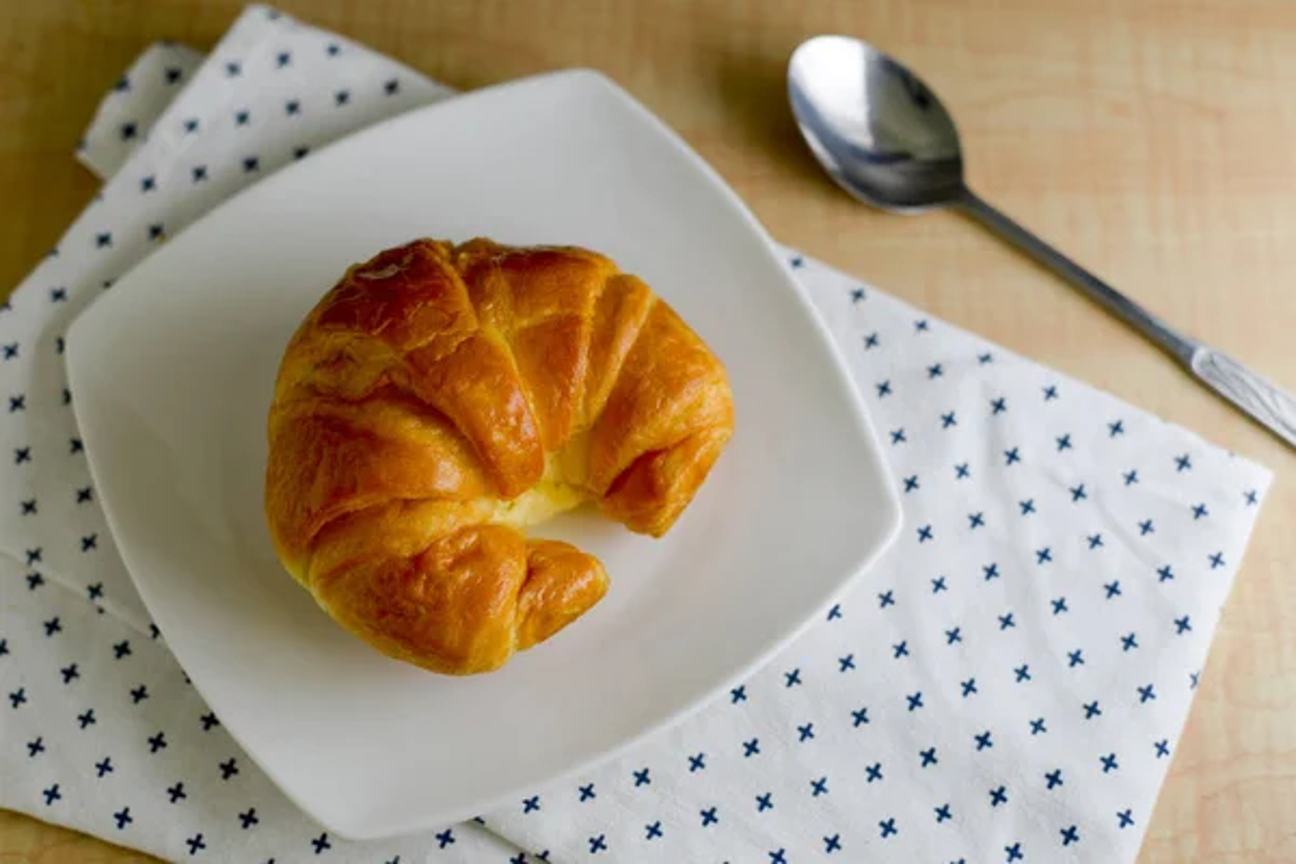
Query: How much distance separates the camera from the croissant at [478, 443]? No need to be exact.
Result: Approx. 0.51 m
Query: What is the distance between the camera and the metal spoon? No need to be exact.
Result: Approx. 0.61 m
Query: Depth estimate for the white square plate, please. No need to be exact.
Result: Approx. 0.55 m
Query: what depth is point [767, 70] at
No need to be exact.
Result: Approx. 0.63 m
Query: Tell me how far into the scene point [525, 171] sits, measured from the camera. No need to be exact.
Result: Approx. 0.59 m
